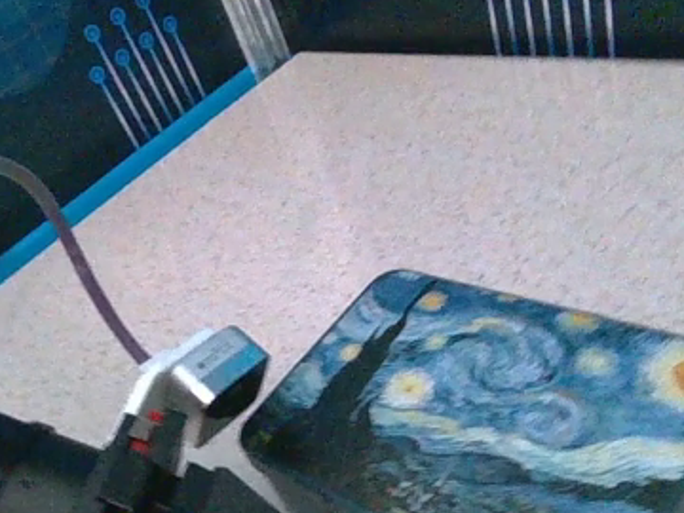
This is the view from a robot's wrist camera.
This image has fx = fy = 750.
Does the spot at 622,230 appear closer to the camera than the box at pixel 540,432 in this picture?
no
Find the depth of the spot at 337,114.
73.8 cm
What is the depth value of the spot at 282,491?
33.1 cm
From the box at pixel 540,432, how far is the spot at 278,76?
66.1 cm
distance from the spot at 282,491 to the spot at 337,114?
47.5 cm
